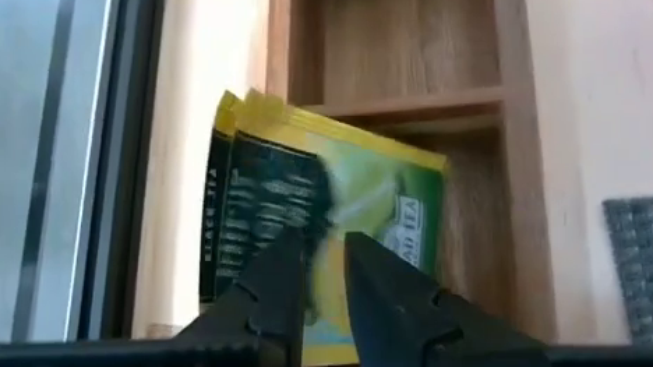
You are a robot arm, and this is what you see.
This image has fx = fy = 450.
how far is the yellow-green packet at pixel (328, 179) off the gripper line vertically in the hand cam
up 8 mm

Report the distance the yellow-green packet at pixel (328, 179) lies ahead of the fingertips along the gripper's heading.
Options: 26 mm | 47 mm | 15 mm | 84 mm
26 mm

